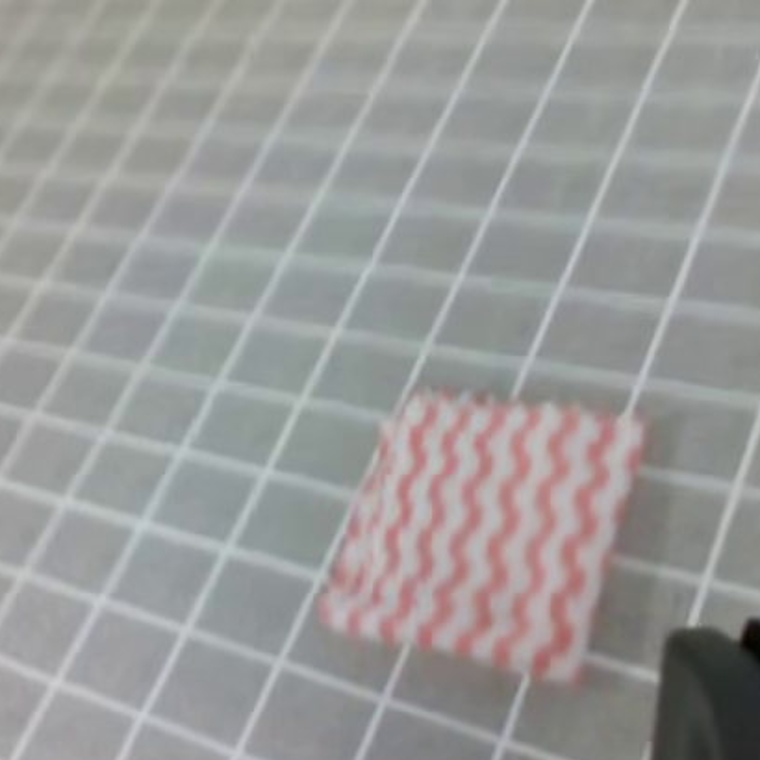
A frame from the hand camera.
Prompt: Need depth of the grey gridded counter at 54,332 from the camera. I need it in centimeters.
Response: 60.5 centimeters

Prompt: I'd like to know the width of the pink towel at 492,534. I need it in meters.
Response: 0.106 meters

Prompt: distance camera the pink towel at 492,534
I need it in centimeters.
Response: 43.7 centimeters

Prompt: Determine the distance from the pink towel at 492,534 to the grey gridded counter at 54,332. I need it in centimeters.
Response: 28.3 centimeters

